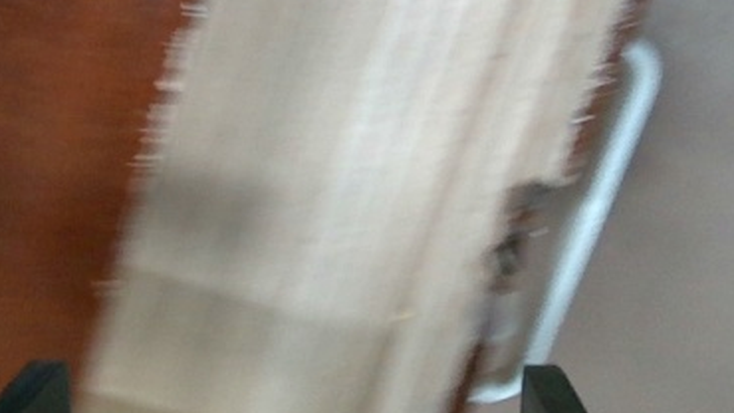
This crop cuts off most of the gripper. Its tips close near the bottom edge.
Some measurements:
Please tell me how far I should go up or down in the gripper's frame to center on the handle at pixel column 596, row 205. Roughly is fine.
1 centimeter up
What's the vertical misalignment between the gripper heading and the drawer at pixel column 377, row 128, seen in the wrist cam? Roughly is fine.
4 centimeters up
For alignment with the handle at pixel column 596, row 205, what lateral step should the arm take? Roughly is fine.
12 centimeters to the right
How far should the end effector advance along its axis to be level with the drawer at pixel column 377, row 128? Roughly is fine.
19 centimeters
